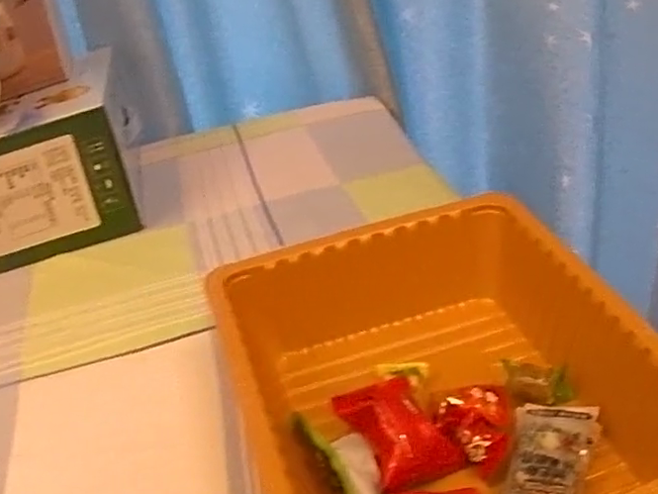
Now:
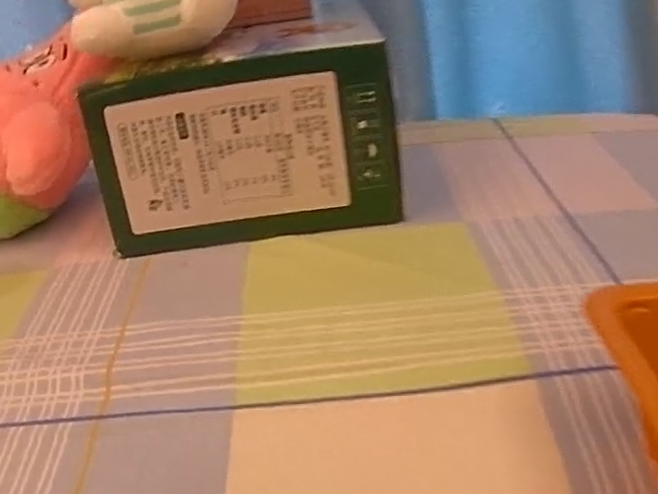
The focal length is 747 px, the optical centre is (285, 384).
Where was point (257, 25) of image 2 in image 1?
[26, 94]
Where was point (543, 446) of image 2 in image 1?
[207, 374]
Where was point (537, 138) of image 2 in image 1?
[262, 137]
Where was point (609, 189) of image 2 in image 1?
[303, 175]
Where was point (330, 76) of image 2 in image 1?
[69, 138]
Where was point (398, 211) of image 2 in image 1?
[137, 222]
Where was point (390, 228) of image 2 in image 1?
[132, 236]
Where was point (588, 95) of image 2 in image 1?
[321, 87]
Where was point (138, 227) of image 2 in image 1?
out of view
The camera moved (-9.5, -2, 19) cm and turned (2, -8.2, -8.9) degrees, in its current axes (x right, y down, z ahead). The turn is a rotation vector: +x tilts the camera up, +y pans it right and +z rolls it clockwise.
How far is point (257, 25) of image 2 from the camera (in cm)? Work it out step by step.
In image 1: (26, 94)
Lens distortion: too large to triangulate
Estimated depth ≈ 53.6 cm
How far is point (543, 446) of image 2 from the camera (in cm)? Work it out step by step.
In image 1: (207, 374)
Lens distortion: too large to triangulate
Estimated depth ≈ 31.5 cm
